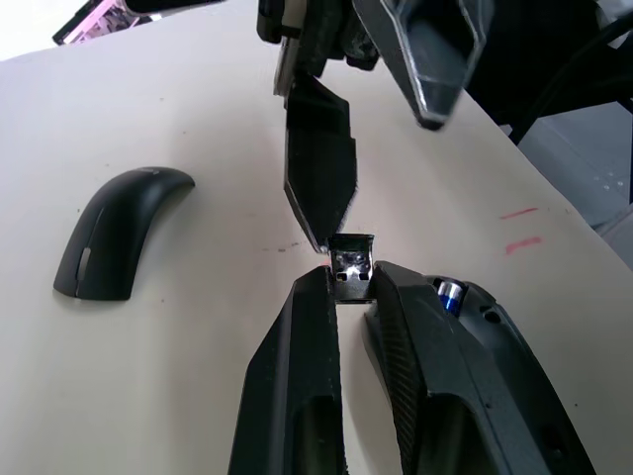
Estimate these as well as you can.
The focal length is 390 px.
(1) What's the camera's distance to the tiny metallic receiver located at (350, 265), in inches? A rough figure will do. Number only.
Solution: 4
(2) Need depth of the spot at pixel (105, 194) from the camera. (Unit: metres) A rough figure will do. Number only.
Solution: 0.25
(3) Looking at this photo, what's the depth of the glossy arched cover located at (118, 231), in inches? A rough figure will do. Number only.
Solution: 9
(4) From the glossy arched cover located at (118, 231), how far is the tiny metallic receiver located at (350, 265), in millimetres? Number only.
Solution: 177
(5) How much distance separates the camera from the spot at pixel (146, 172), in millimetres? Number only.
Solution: 261
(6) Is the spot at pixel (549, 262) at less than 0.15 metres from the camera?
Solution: No.
